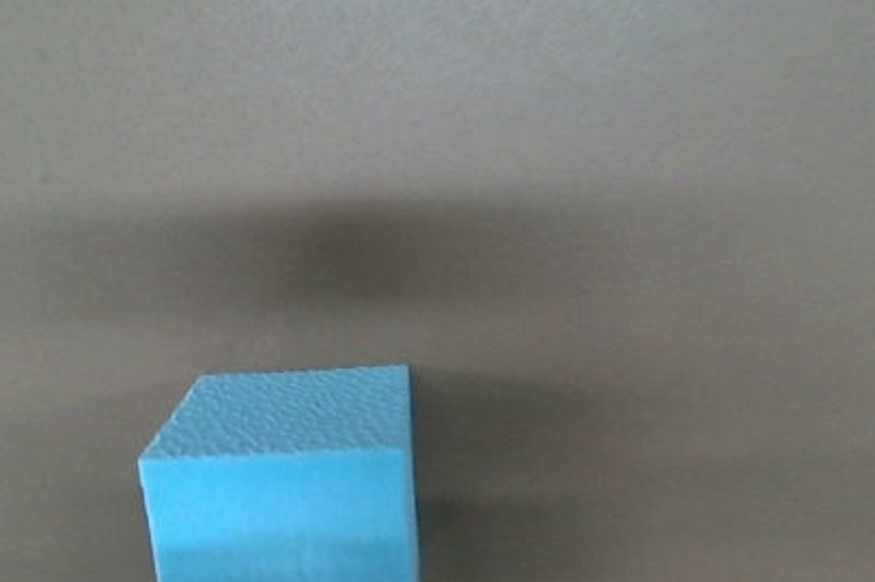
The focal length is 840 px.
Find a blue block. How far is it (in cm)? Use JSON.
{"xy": [274, 477], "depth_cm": 16.5}
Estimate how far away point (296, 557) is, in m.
0.168
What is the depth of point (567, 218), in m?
0.217
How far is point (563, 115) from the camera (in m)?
0.208
